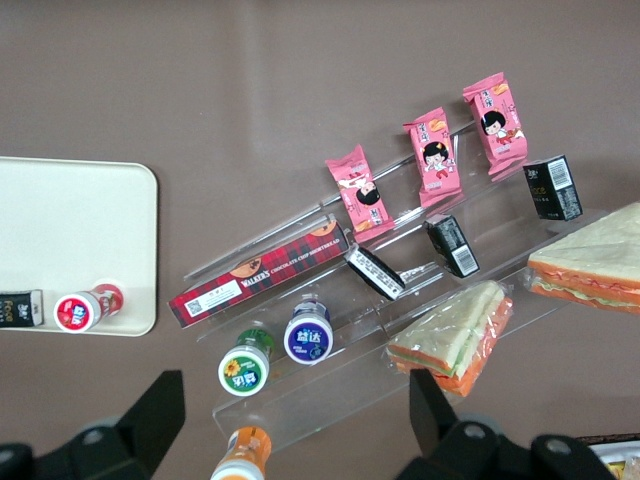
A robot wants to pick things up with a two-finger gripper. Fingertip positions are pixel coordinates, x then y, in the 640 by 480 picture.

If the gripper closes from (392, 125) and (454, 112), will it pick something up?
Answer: No

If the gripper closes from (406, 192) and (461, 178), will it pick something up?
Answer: Yes

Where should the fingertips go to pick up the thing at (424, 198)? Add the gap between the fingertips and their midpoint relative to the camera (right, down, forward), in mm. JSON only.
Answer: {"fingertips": [[398, 162], [459, 152]], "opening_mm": 87, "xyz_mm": [146, -117, 539]}

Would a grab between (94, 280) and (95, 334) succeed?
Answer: Yes

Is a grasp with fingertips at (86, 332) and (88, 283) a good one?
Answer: Yes

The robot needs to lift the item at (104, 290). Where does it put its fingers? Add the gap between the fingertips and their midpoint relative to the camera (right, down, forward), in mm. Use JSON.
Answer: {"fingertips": [[76, 284], [99, 331]], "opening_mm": 74, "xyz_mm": [-334, 95, 541]}

